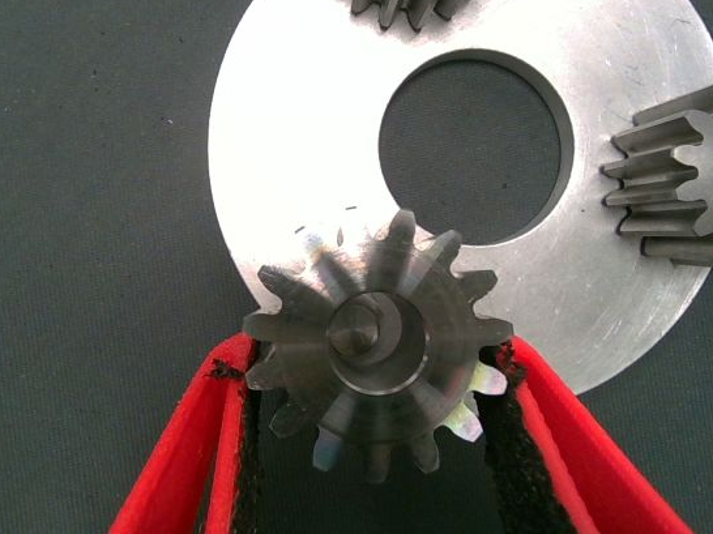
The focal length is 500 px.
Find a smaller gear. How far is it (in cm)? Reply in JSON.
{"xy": [677, 174], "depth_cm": 11.1}
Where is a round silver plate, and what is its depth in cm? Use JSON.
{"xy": [575, 11], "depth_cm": 13.4}
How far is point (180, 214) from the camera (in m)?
0.138
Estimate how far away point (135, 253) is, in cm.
13.7
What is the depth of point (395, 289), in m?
0.077
